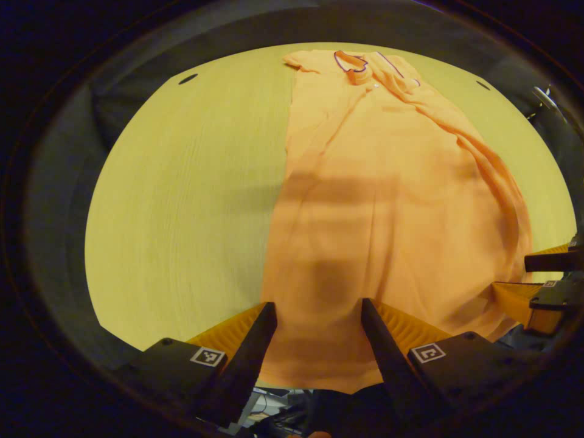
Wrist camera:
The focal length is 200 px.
From the viewpoint of this photo, pixel (463, 222) is 136 millimetres away.
From the lens, the shirt seen at (378, 201) is about 156 millimetres away.
The distance of the bench seen at (184, 201) from pixel (344, 327) is about 205 millimetres.
